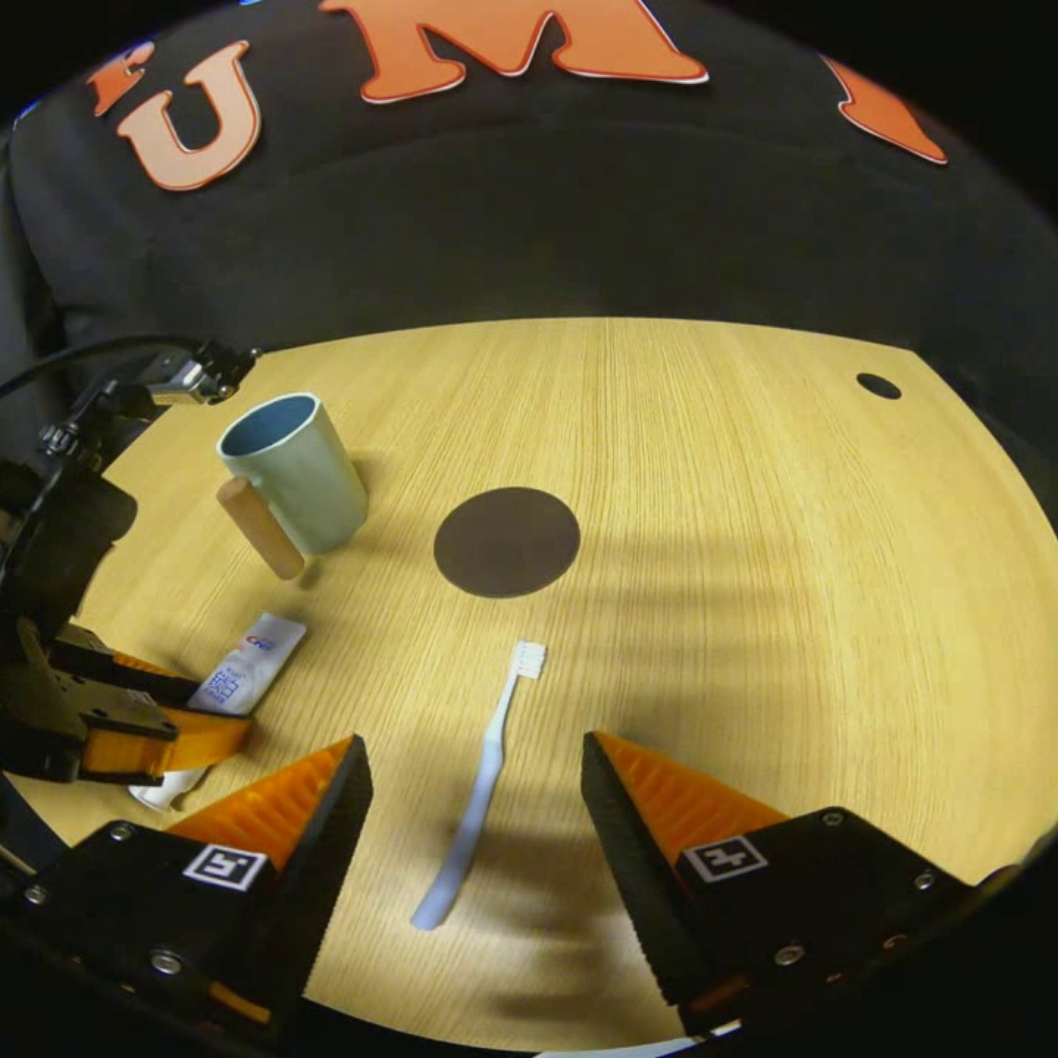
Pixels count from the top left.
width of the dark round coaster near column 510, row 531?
8.6 cm

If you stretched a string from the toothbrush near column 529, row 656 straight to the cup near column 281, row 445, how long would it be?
17.9 cm

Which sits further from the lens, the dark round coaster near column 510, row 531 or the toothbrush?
The dark round coaster

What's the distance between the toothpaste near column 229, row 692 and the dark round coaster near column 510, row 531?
19.1 cm

